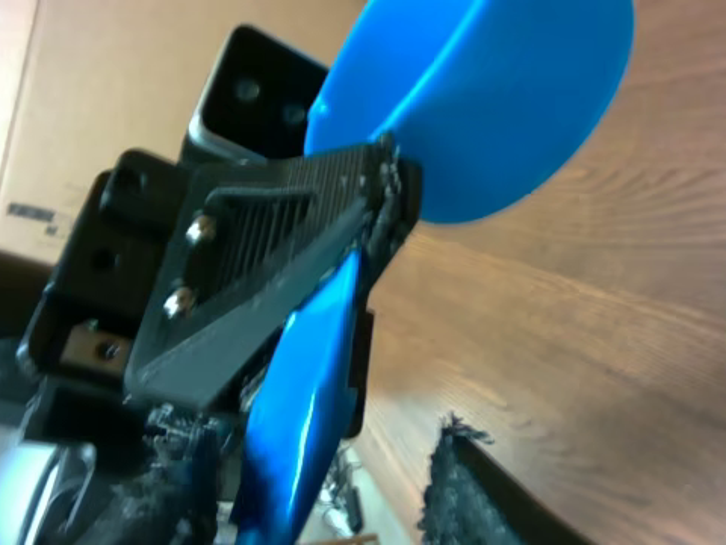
Input: Can you tell if the surface at (530, 256) is closer to the camera than the surface at (643, 76)? Answer in JSON.
Output: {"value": false}
Input: is the surface at (605, 246) further away than 700 mm from cam
Answer in JSON.
Output: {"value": false}
Input: Please compute the straight-line distance between the surface at (628, 306) and the surface at (195, 351). Use millimeters. Answer in JSON.
Output: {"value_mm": 469}
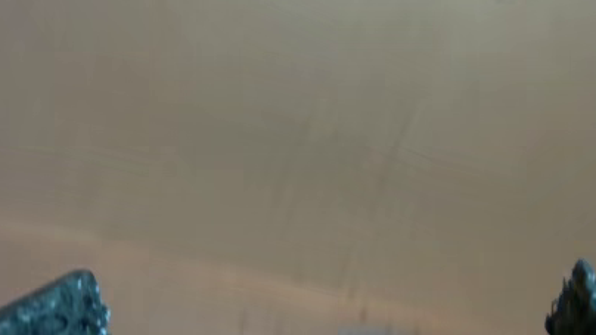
Input: Can you tell if the surface at (254, 261) is closer to the camera than the surface at (80, 84)? Answer in JSON.
Output: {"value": false}
Input: is the surface at (350, 242) further away than 600 mm from cam
Answer in JSON.
Output: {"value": true}
Input: Please compute the straight-line distance between the surface at (253, 258) and the surface at (350, 242). Use millimeters. Answer in JSON.
Output: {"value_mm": 154}
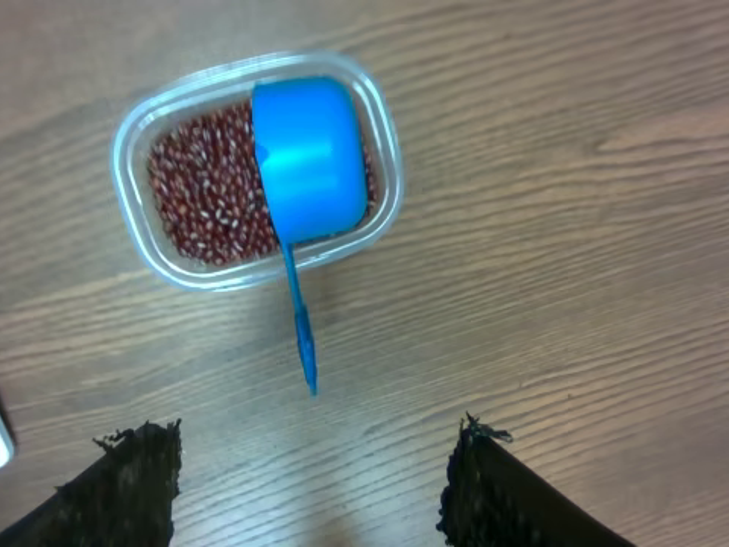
Input: Can you tell if the surface at (111, 482) is closer to the camera than the surface at (190, 25)? Answer in JSON.
Output: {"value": true}
Input: is the surface at (480, 268) further away than 800 mm from cam
Answer in JSON.
Output: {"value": false}
Input: Please compute the straight-line distance between the surface at (419, 196) and the surface at (480, 268). Use millimeters. Answer in JSON.
Output: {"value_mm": 72}
